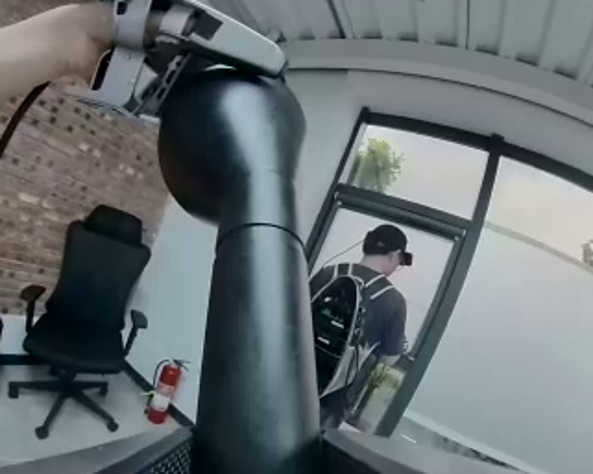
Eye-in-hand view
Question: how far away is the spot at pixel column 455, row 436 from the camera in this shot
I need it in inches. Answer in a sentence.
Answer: Measured from the camera, the spot at pixel column 455, row 436 is 49.8 in away.

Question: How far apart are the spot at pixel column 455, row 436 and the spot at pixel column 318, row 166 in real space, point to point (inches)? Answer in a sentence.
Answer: The distance from the spot at pixel column 455, row 436 to the spot at pixel column 318, row 166 is 71.5 in.

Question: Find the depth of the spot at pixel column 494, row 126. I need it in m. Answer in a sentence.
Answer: From where the picture was taken, the spot at pixel column 494, row 126 is about 1.634 m away.

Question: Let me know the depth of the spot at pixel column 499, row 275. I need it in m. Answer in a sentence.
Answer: Seen from the camera, the spot at pixel column 499, row 275 lies at a depth of 1.491 m.

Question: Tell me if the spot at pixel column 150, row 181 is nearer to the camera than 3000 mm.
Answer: Yes.

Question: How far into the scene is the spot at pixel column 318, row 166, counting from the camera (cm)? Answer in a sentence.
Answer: The range from the camera to the spot at pixel column 318, row 166 is 179.7 cm.

